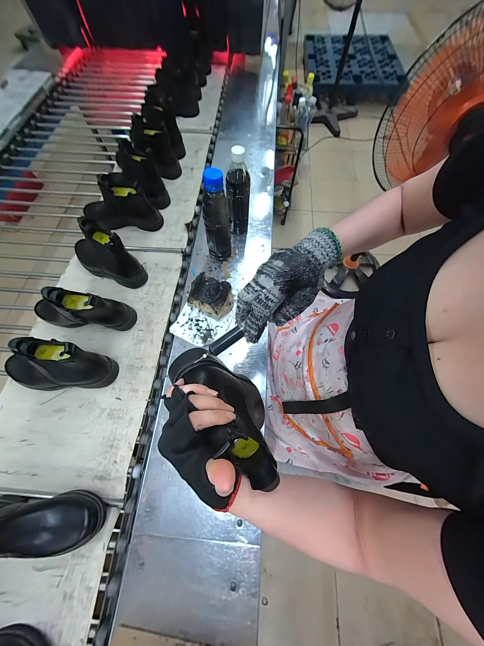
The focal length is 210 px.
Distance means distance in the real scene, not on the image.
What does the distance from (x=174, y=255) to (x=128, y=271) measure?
149 mm

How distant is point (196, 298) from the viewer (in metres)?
0.48

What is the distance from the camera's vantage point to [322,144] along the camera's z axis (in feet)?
6.03

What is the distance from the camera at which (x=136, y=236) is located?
0.68 metres

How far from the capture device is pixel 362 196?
167.9 cm

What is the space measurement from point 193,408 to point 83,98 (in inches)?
63.19

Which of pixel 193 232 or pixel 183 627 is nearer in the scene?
pixel 183 627

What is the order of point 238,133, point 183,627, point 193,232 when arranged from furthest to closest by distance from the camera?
1. point 238,133
2. point 193,232
3. point 183,627

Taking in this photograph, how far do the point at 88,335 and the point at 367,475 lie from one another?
0.67m

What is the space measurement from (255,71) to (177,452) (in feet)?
5.37

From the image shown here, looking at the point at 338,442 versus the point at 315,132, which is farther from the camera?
the point at 315,132

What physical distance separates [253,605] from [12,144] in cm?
158.9

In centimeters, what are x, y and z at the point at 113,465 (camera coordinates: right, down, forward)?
(-26.3, 29.1, 43.3)

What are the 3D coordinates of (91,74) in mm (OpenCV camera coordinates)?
(-777, -1283, 1097)

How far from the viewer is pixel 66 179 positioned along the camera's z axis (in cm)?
79.8

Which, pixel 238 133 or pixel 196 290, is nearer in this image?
pixel 196 290

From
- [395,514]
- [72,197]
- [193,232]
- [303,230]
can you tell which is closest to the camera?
[395,514]

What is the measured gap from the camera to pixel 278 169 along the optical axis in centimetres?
131.8

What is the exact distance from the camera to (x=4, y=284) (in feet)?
2.35

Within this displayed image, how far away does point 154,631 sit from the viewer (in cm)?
33.1

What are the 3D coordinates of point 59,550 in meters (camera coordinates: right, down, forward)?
(-0.311, 0.387, 0.362)

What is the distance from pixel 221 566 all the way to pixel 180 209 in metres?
0.89

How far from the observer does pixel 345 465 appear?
1.176 ft
